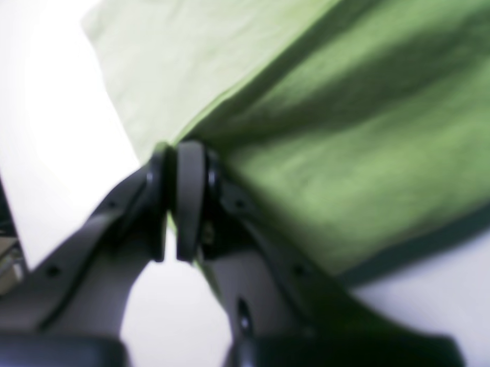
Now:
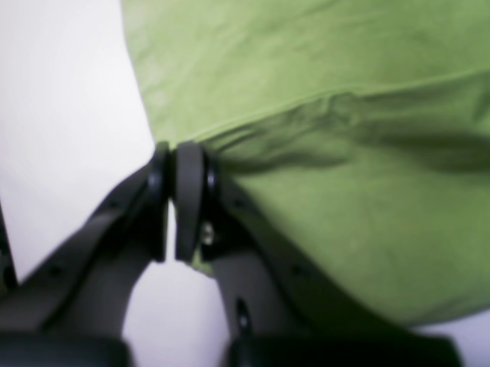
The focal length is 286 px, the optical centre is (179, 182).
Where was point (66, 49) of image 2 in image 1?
[61, 105]
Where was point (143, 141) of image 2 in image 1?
[129, 166]
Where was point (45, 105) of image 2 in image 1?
[48, 154]
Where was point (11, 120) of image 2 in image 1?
[22, 173]
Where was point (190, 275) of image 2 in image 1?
[184, 278]
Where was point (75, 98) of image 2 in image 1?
[72, 143]
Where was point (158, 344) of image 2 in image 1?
[166, 355]
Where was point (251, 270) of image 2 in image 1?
on the gripper
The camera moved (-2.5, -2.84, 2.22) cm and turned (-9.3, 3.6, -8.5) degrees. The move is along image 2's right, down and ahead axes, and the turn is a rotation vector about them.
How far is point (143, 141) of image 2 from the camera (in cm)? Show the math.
Same point in image 1: (129, 166)
Lens distortion: small
With the camera's turn undone = (129, 166) rotated by (9.3, -3.6, 8.5) degrees = (115, 109)
Disparity in y = 109 - 141 = -32 px
Pixels from centre = 109 - 182 = -73 px
Depth = (focal length · move down - pixels from centre · move ahead) / disparity = (286 · (-2.84) - (-73) · 2.22) / (-32) = (-812.24 - (-162.06)) / (-32) = -650.18 / (-32) = 20.3 cm
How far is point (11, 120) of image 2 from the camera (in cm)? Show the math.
Same point in image 1: (22, 173)
Lens distortion: small
With the camera's turn undone = (22, 173) rotated by (9.3, -3.6, 8.5) degrees = (0, 99)
Disparity in y = 99 - 120 = -21 px
Pixels from centre = 99 - 182 = -83 px
Depth = (focal length · move down - pixels from centre · move ahead) / disparity = (286 · (-2.84) - (-83) · 2.22) / (-21) = (-812.24 - (-184.26)) / (-21) = -627.98 / (-21) = 29.9 cm
